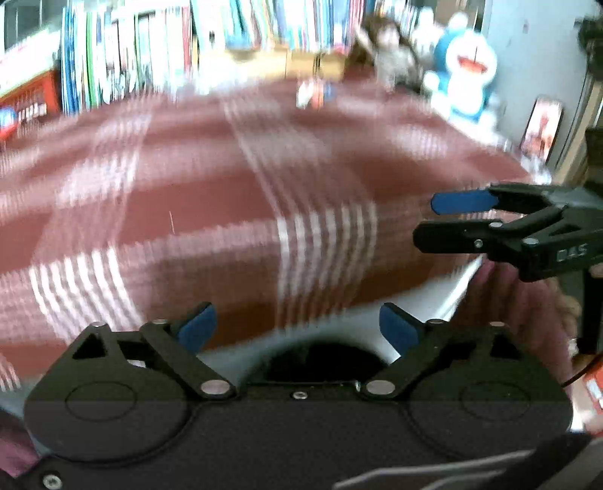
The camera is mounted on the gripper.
1. Check whether the spot at (262, 153) lies at a greater depth than the spot at (146, 230).
Yes.
2. What is the depth value of the spot at (371, 32)? Roughly is fine. Answer in a sentence.
The image puts the spot at (371, 32) at a depth of 58 centimeters.
3. Is distance camera to the spot at (421, 366) smaller than 8 centimeters?
Yes.
